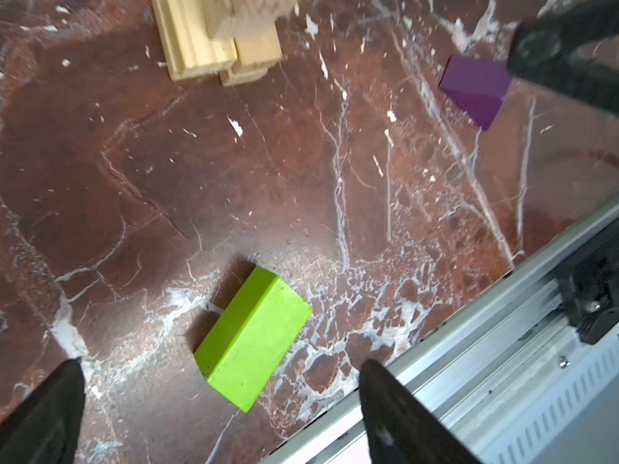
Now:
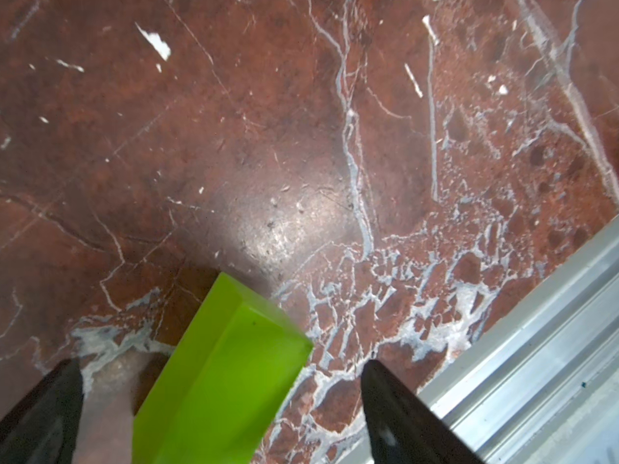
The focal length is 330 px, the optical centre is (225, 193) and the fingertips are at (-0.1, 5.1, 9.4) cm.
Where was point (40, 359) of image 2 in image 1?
[145, 303]
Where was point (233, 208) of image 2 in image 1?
[267, 227]
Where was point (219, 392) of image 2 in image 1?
[254, 339]
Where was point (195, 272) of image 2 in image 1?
[241, 263]
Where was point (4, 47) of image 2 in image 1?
[158, 119]
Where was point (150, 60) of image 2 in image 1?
[231, 135]
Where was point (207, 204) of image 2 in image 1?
[252, 222]
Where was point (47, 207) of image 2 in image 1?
[165, 210]
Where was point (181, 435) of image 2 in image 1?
[228, 362]
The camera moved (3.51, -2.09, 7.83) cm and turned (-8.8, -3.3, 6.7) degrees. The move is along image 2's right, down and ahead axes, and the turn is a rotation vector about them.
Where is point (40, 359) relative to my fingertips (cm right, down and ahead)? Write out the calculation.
In image 1: (145, 303)
Lens distortion: small
Without the rotation = (145, 303) rotated by (8.8, 3.3, -6.7) degrees = (177, 255)
Shift in x = 177 − 40 = 137 px
Pixels from centre = 177 − 225 = -48 px
Depth = (focal length × move right − pixels from centre × move ahead) ÷ shift = (330 × 3.51 − (-48) × 7.83) ÷ 137 = (1158.3 − (-375.84)) ÷ 137 = 1534.14 ÷ 137 = 11.2 cm
Right of the camera ≈ -6.3 cm
Down from the camera ≈ 5.3 cm
Offset = (right, down, depth) − fingertips = (-6.3, 5.3, 11.2) − (-0.1, 5.1, 9.4) = (-6.2, 0.2, 1.8) cm
Would closing now pinch that exact spot? no
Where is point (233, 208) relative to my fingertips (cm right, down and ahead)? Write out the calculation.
In image 1: (267, 227)
Lens distortion: small
Without the rotation = (267, 227) rotated by (8.8, 3.3, -6.7) degrees = (287, 170)
Shift in x = 287 − 233 = 54 px
Pixels from centre = 287 − 225 = 62 px
Depth = (focal length × move right − pixels from centre × move ahead) ÷ shift = (330 × 3.51 − 62 × 7.83) ÷ 54 = (1158.3 − 485.46) ÷ 54 = 672.84 ÷ 54 = 12.5 cm
Right of the camera = (x − centre x) × depth ÷ focal length = (233 − 225) × 12.5 ÷ 330 = 0.3 cm
Down from the camera = (y − centre y) × depth ÷ focal length = (208 − 193) × 12.5 ÷ 330 = 0.6 cm
Offset = (right, down, depth) − fingertips = (0.3, 0.6, 12.5) − (-0.1, 5.1, 9.4) = (0.4, -4.5, 3.1) cm
Would closing now pinch that exact spot? no
